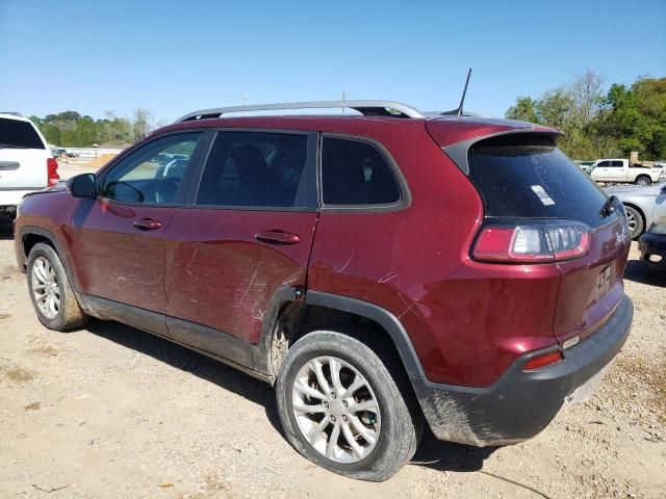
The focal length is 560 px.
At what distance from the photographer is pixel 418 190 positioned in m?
2.50

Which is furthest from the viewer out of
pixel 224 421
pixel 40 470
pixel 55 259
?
pixel 55 259

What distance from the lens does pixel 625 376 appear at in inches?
155

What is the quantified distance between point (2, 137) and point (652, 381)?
8.92 meters

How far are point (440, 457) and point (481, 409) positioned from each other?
0.79 m

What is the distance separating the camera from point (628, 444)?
3.11m

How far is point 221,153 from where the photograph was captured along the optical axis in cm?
339

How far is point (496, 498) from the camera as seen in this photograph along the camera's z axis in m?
2.65

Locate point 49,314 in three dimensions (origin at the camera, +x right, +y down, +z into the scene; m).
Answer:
(-2.37, 0.54, 4.66)

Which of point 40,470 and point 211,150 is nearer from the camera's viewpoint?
point 40,470

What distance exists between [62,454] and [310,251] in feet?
5.59

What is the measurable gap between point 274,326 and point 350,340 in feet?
1.67

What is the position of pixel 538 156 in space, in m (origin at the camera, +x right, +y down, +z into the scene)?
(1.02, -0.46, 2.77)

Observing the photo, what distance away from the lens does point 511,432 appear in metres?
2.37

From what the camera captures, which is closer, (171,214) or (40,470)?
(40,470)

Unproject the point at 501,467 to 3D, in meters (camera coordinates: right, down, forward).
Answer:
(0.88, 1.14, 2.91)

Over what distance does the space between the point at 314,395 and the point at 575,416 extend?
1.72m

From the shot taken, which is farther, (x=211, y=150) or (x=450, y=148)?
(x=211, y=150)

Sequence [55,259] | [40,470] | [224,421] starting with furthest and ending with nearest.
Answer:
[55,259], [224,421], [40,470]

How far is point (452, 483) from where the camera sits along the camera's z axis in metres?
2.76

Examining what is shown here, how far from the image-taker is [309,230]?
2.78 meters

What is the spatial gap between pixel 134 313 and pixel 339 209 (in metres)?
1.85

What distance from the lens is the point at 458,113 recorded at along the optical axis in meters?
3.01
